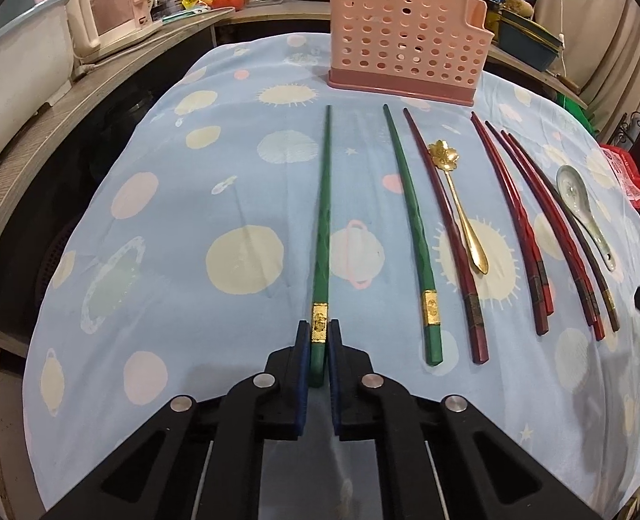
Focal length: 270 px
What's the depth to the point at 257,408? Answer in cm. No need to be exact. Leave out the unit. 7
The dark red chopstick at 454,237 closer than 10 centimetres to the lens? No.
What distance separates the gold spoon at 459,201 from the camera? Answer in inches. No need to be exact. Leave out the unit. 7
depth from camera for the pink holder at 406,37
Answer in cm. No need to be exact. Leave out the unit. 20
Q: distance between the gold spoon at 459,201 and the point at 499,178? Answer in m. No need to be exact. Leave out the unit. 0.06
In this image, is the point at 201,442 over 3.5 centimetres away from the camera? Yes.
